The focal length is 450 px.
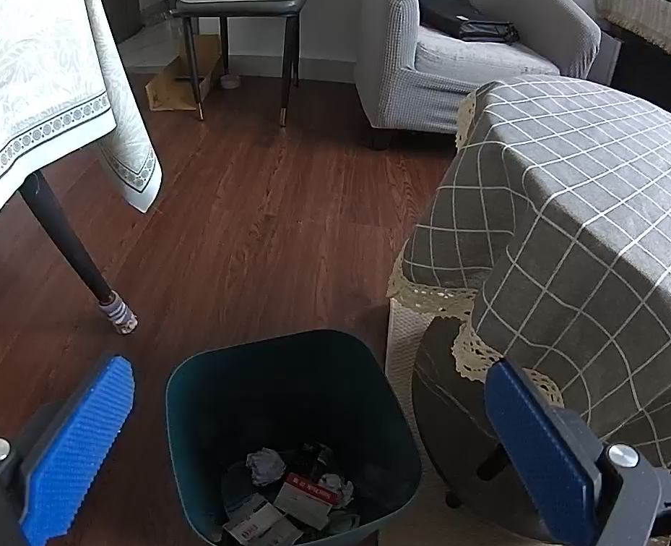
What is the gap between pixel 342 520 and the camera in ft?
1.872

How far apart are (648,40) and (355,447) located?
1.652 meters

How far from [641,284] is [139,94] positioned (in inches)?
73.61

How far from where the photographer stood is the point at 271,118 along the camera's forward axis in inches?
58.18

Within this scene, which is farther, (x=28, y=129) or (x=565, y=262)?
(x=28, y=129)

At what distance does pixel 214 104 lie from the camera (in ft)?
5.082

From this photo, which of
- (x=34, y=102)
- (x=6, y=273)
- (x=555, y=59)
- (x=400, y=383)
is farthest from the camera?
(x=555, y=59)

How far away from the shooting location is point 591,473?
67 mm

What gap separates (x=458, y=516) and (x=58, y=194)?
125.2 centimetres

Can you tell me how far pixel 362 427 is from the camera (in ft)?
1.755

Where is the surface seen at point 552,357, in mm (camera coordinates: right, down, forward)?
(166, 67, 308)

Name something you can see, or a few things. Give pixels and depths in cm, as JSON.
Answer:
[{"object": "grey armchair", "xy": [461, 43], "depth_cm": 115.8}, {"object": "dark teal trash bin", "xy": [291, 434], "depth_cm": 62.8}]

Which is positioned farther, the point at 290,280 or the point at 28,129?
the point at 290,280

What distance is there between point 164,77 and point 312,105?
0.599 meters

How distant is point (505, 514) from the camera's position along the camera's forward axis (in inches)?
19.35

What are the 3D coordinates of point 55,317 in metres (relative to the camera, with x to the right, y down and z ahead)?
(-0.578, 0.105, 0.790)

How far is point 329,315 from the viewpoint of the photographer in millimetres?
874

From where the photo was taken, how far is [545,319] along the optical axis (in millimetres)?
292
